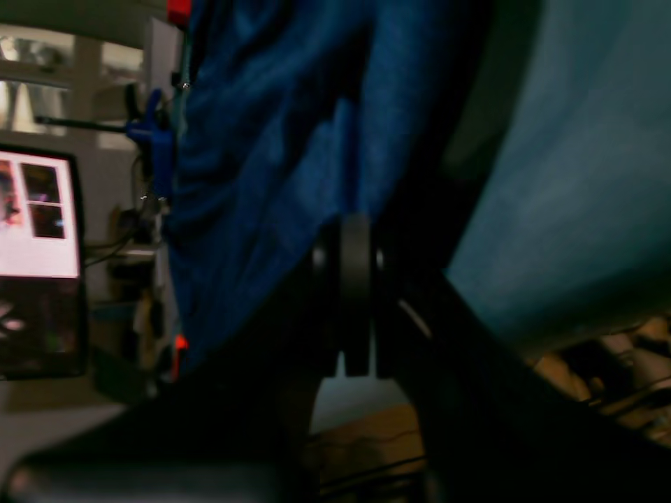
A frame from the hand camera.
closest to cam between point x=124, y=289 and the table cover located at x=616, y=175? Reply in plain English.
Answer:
Point x=124, y=289 and the table cover located at x=616, y=175 differ in depth, and the closer of them is the table cover located at x=616, y=175.
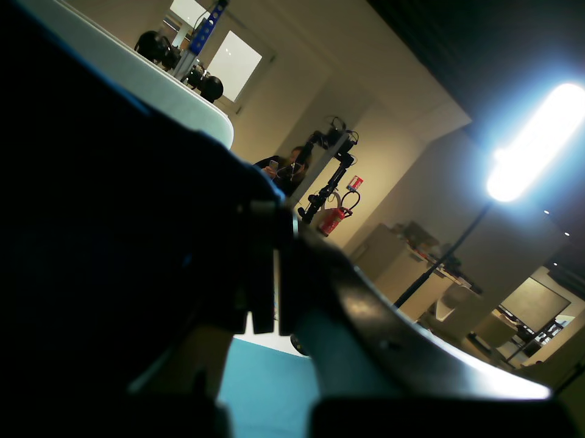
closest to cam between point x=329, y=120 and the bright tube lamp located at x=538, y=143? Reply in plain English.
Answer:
Point x=329, y=120 and the bright tube lamp located at x=538, y=143 differ in depth, and the closer of them is the bright tube lamp located at x=538, y=143.
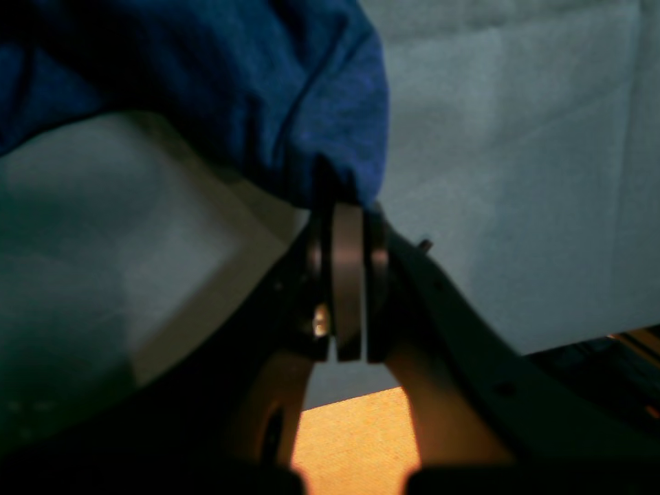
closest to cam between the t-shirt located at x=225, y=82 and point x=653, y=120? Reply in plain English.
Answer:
The t-shirt located at x=225, y=82 and point x=653, y=120 differ in depth, and the closer of them is the t-shirt located at x=225, y=82.
